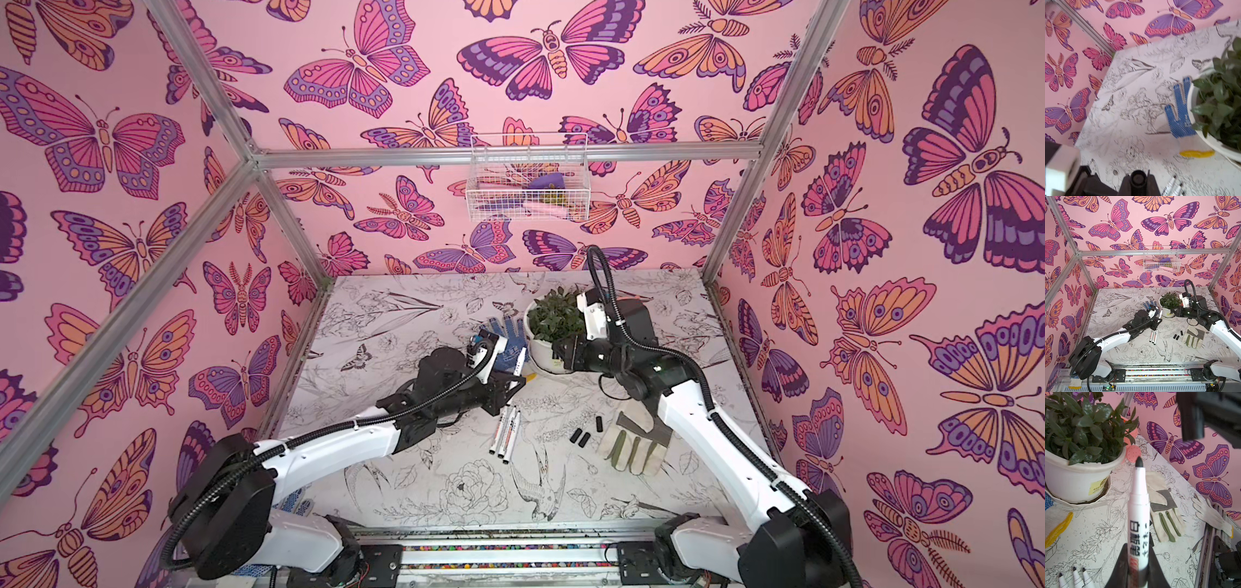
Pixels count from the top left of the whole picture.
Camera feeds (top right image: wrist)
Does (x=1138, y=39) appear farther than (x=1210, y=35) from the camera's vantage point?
Yes

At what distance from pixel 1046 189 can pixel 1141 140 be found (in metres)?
0.323

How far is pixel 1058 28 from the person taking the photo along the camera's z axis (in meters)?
0.656

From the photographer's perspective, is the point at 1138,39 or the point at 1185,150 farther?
the point at 1138,39

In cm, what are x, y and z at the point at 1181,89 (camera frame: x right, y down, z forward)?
(11.4, -2.3, 42.8)

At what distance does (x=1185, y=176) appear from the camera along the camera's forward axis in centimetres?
32.0

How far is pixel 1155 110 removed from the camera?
0.458m

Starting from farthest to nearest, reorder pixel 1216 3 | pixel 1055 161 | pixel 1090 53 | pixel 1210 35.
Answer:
pixel 1090 53
pixel 1210 35
pixel 1216 3
pixel 1055 161

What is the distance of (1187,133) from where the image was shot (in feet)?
1.156

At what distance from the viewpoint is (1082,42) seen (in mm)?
742

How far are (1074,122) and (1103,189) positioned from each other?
0.636 m

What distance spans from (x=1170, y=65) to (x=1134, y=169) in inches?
13.59

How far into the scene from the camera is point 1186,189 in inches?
12.13

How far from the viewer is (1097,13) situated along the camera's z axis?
2.124 ft

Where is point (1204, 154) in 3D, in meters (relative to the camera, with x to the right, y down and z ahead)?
(0.134, 0.117, 0.306)

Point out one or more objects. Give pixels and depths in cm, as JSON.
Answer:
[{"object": "black pen cap", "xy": [1138, 179], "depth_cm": 8.8}]

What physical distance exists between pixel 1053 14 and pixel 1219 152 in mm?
805

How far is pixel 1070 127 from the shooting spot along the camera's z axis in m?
0.714
